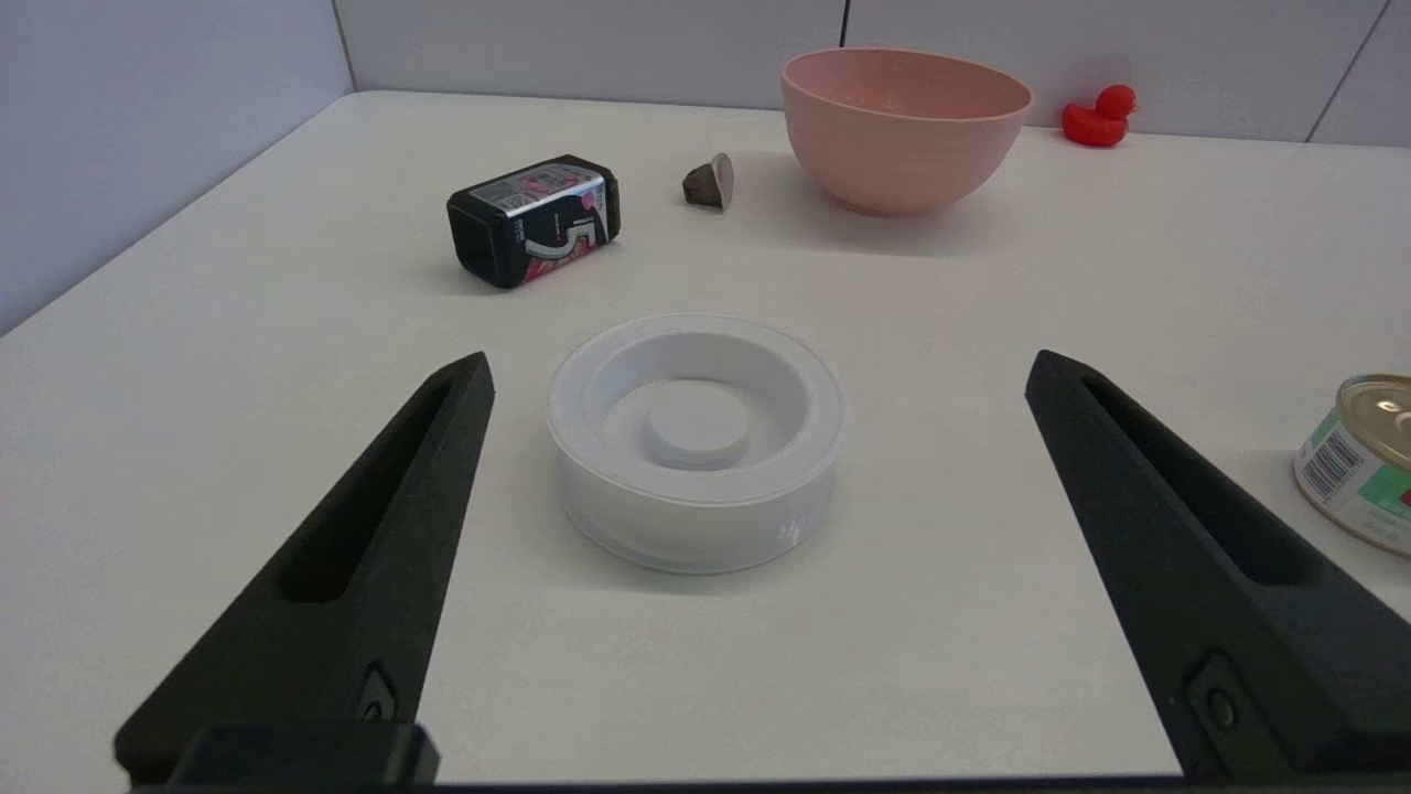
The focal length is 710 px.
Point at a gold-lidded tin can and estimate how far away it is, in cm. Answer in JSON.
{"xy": [1359, 458], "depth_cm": 24.8}
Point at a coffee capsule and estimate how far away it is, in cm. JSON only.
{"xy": [710, 182], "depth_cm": 43.4}
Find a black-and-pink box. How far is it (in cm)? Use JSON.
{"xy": [535, 220], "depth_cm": 34.8}
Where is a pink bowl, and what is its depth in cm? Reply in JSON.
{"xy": [903, 129], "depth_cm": 37.1}
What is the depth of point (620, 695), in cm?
19.7
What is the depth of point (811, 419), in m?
0.241
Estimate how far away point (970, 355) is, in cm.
33.1
